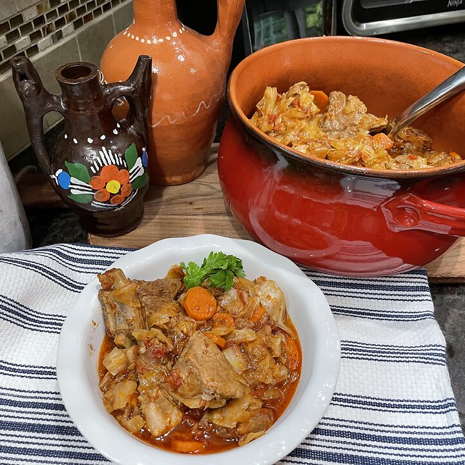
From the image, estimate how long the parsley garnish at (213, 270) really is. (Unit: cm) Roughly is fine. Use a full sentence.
Judging from the image, the parsley garnish at (213, 270) is about 5 cm long.
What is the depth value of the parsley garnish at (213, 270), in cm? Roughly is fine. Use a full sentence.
The estimated depth of the parsley garnish at (213, 270) from the camera is 55 cm.
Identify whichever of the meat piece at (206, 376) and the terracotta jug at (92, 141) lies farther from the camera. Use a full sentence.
For the meat piece at (206, 376) versus the terracotta jug at (92, 141), the deeper object is the terracotta jug.
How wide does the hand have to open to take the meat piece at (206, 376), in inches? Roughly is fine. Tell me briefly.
The meat piece at (206, 376) is roughly 2 in across.
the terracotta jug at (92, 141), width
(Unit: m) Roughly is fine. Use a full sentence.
A grasp on the terracotta jug at (92, 141) requires a jaw opening of about 0.11 m.
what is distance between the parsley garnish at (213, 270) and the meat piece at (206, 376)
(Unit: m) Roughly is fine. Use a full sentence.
Going straight from the parsley garnish at (213, 270) to the meat piece at (206, 376) covers 0.11 m.
